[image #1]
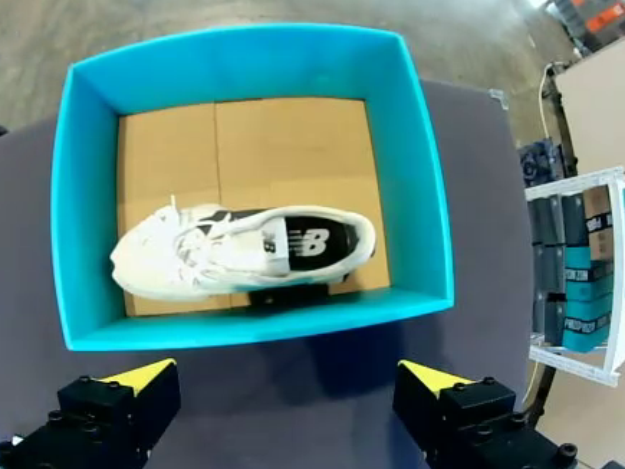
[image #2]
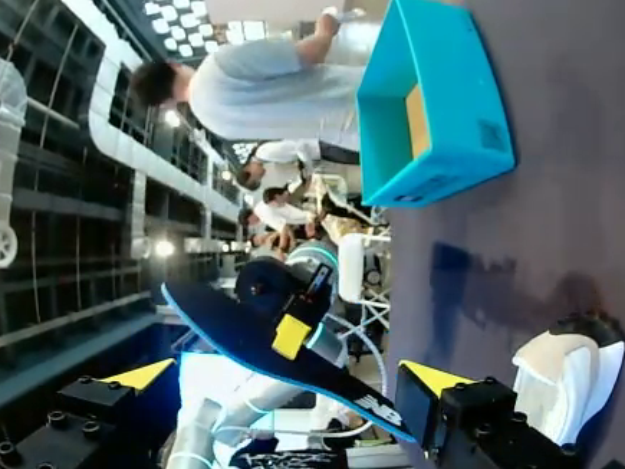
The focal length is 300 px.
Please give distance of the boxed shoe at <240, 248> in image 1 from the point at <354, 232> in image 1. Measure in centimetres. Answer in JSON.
{"result_cm": 11.2}
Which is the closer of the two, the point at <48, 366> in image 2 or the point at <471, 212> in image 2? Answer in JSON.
{"result": "point at <471, 212> in image 2"}
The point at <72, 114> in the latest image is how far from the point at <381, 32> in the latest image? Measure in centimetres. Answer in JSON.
{"result_cm": 497.2}
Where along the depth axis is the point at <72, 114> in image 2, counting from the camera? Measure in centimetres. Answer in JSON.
{"result_cm": 330.7}
